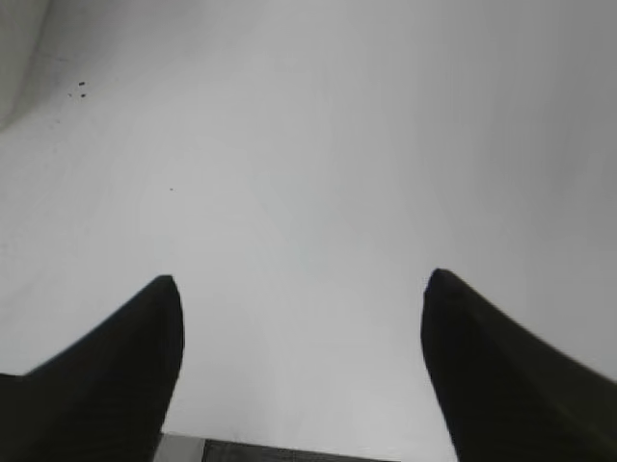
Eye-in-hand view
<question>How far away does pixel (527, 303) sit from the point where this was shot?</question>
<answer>Maybe 31.3 centimetres.</answer>
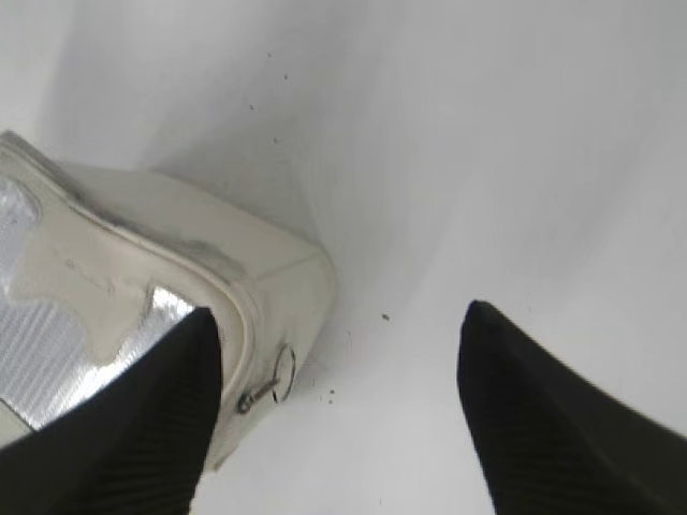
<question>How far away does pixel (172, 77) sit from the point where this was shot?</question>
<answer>Maybe 36.1 centimetres.</answer>
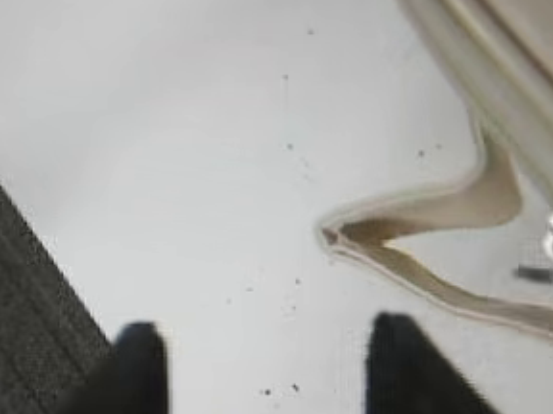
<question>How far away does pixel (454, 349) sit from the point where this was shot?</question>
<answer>Maybe 24.4 centimetres.</answer>
